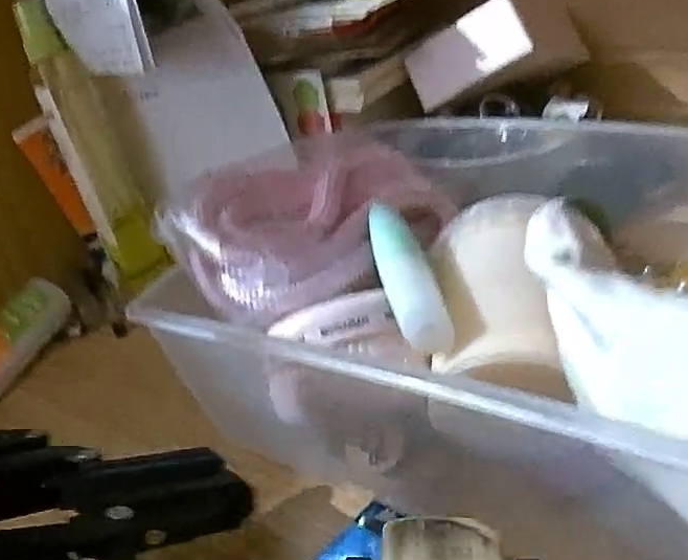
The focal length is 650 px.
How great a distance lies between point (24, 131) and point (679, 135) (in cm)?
42.5

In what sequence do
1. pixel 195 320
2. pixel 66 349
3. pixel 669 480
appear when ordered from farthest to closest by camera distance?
pixel 66 349
pixel 195 320
pixel 669 480

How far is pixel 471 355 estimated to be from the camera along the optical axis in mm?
175

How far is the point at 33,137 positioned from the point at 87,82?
0.092 meters

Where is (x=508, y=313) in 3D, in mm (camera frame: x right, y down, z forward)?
(47, 9, 180)

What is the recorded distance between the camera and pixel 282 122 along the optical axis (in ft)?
1.099

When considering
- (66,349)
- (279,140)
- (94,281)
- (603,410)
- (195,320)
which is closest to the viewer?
(603,410)

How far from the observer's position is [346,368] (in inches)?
6.37

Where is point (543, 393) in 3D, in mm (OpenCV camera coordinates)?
(56, 31, 172)

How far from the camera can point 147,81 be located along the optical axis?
377 millimetres

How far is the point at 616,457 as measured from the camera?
0.384ft

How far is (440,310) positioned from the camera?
0.179 metres

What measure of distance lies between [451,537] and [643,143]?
0.186 meters

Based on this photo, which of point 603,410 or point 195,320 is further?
point 195,320

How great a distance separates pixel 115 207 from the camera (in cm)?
40.8

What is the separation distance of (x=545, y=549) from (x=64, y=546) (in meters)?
0.132

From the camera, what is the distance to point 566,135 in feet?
0.838

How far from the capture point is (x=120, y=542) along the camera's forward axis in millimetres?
155

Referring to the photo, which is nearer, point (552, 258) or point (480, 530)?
point (480, 530)

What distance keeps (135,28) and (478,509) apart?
249 millimetres

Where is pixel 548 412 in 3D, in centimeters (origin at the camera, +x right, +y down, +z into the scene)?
(4.1, 2.6, 12.3)

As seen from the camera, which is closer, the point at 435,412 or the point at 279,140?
the point at 435,412
